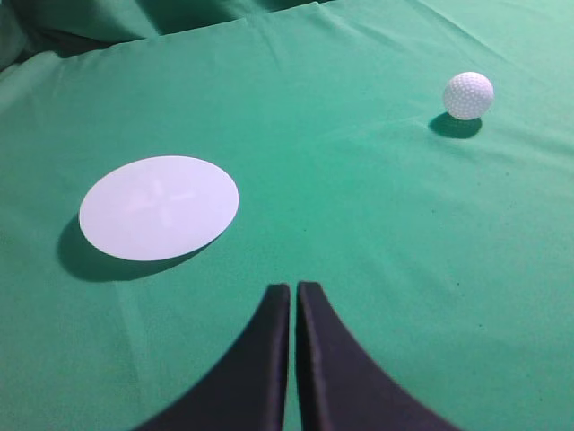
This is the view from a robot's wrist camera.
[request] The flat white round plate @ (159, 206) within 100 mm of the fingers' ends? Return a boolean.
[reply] false
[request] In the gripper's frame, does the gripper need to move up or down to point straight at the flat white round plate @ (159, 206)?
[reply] down
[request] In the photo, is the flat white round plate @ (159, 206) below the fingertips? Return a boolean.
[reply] false
